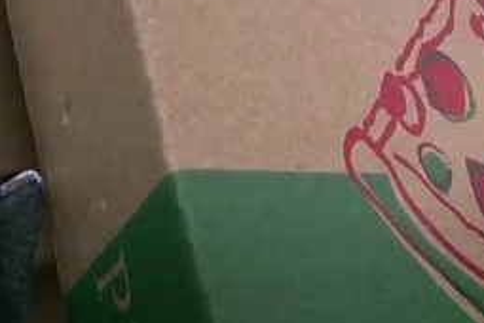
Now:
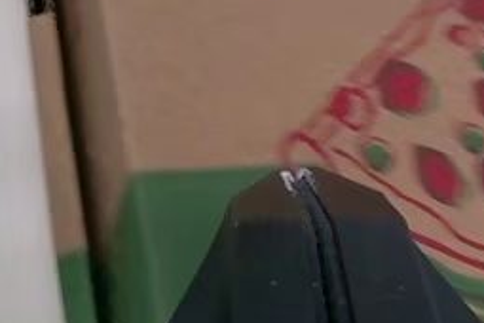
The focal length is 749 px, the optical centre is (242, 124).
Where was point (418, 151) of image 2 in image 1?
[470, 165]
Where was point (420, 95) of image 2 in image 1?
[462, 96]
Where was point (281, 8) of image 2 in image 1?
out of view
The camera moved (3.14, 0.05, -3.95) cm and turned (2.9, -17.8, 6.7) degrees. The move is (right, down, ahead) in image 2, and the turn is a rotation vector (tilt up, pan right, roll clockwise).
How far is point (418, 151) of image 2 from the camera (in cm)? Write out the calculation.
Same point in image 1: (470, 165)
Lens distortion: small
Corrected for the turn = (470, 165) rotated by (-2.9, 17.8, -6.7) degrees = (769, 167)
Parallax in x = 769 - 418 = 351 px
Pixels from centre = 769 - 242 = 527 px
Depth = (focal length * move right - pixels from centre * move ahead) / parallax = (749 * 3.14 - 527 * (-3.95)) / 351 = (2351.86 - (-2081.65)) / 351 = 4433.51 / 351 = 12.6 cm
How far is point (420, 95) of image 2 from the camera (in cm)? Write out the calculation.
Same point in image 1: (462, 96)
Lens distortion: small
Corrected for the turn = (462, 96) rotated by (-2.9, 17.8, -6.7) degrees = (746, 88)
Parallax in x = 746 - 420 = 326 px
Pixels from centre = 746 - 242 = 504 px
Depth = (focal length * move right - pixels from centre * move ahead) / parallax = (749 * 3.14 - 504 * (-3.95)) / 326 = (2351.86 - (-1990.8)) / 326 = 4342.66 / 326 = 13.3 cm
